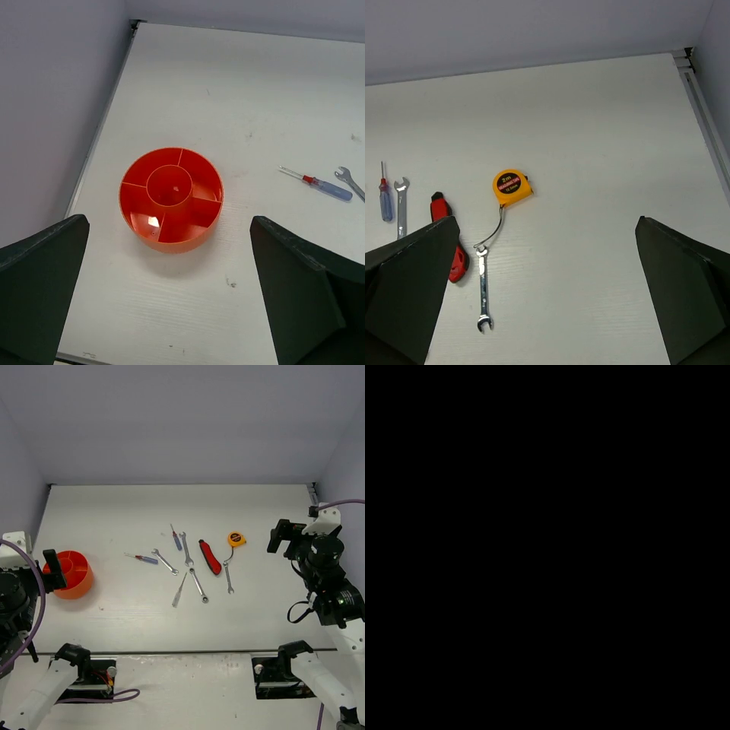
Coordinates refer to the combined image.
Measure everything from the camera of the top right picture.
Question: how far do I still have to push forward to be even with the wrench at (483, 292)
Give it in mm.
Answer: 78 millimeters.

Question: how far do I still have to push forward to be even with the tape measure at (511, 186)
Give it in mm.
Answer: 228 millimeters.

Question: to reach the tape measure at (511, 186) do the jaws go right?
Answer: No.

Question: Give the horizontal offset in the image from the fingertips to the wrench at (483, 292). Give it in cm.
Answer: 8.9 centimeters to the left.

